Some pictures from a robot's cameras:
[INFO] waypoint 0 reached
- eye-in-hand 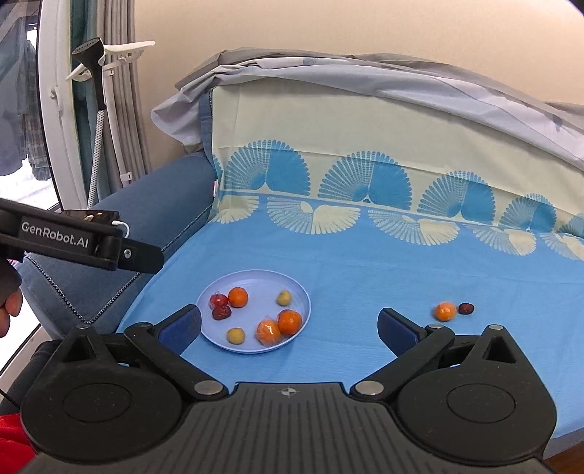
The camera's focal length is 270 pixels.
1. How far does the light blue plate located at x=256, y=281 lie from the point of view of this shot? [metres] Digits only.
0.530
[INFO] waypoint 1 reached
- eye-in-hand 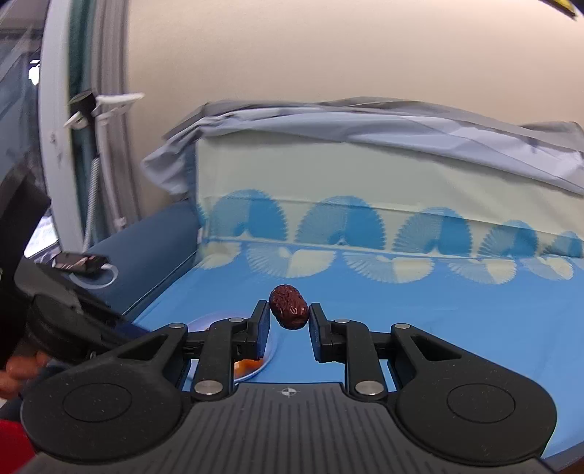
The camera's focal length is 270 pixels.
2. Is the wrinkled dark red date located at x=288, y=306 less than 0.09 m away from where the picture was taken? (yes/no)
no
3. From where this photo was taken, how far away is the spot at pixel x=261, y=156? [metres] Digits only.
0.824
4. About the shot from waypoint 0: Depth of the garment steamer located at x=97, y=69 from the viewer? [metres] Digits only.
0.579
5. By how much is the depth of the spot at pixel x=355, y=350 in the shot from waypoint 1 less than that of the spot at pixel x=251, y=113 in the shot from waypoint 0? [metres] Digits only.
0.675
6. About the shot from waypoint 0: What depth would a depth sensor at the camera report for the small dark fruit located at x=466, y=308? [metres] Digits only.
0.426
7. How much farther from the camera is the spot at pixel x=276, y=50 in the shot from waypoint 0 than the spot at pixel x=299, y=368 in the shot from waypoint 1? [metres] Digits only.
0.251
